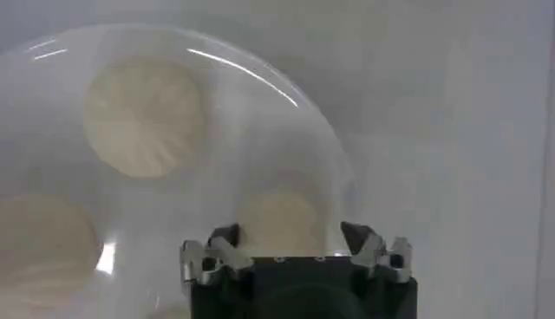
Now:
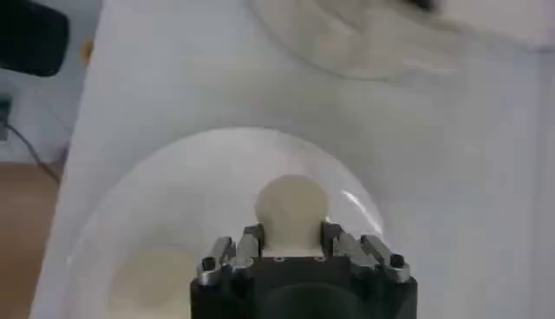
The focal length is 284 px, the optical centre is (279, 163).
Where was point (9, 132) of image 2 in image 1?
out of view
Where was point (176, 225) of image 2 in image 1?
[52, 165]
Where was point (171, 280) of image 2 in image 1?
[51, 240]
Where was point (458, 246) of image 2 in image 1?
[451, 190]
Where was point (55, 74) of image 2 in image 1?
out of view
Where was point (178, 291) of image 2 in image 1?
[63, 255]
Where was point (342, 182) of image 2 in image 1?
[288, 102]
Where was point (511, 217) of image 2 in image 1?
[517, 153]
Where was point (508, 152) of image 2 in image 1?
[515, 72]
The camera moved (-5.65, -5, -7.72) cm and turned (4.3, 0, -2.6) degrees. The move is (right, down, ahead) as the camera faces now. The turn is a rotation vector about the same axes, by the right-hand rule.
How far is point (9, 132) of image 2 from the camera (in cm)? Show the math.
In image 1: out of view, so can't triangulate
Depth by eye ≈ 67.0 cm
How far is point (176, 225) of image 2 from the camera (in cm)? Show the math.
In image 1: (52, 165)
Lens distortion: small
With the camera's turn undone = (52, 165) rotated by (-4.3, 0, 2.6) degrees = (51, 176)
Shift in x = 51 − 176 = -125 px
Pixels from centre = 51 − 279 = -228 px
Depth = (focal length × move right − pixels from centre × move ahead) ÷ shift = (284 × (-5.65) − (-228) × (-7.72)) ÷ (-125) = (-1604.6 − 1760.16) ÷ (-125) = -3364.76 ÷ (-125) = 26.9 cm
